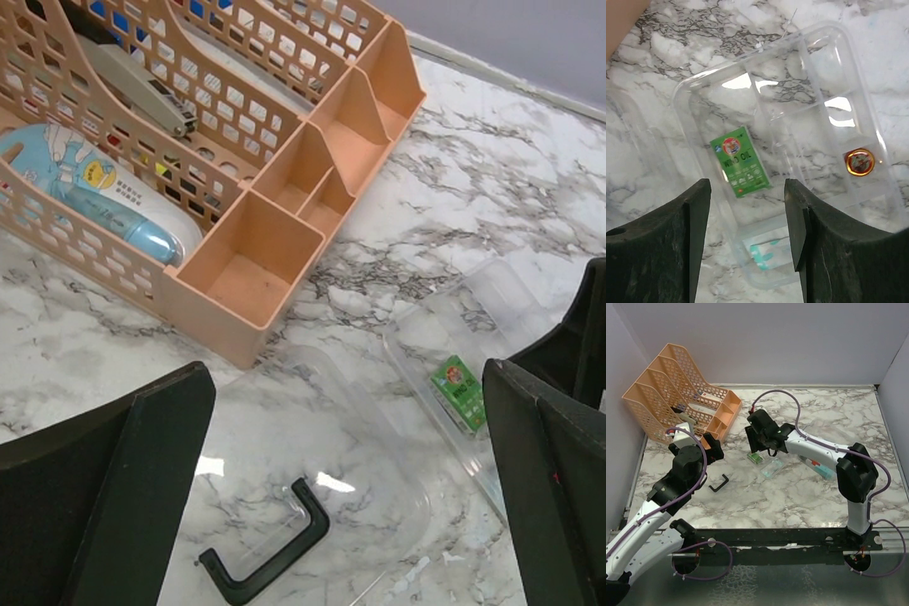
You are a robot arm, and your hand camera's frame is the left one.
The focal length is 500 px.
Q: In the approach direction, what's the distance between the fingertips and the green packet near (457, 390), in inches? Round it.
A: Approx. 5 in.
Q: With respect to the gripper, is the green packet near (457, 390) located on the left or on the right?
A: Right, judging by the image.
